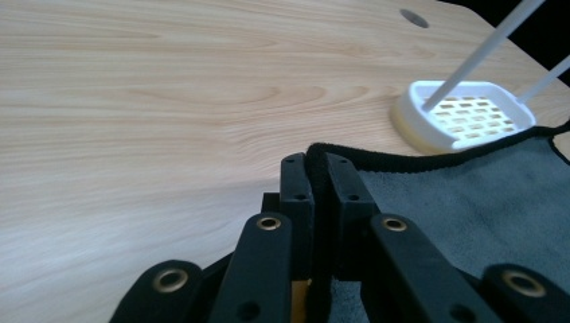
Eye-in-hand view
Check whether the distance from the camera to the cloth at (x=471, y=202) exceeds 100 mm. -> yes
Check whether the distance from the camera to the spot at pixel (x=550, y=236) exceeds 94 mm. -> yes
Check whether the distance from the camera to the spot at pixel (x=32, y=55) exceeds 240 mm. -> no
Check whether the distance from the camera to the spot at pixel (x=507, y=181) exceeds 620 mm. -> no
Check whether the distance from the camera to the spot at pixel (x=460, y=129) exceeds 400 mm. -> no
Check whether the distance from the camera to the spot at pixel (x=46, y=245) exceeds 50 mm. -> yes
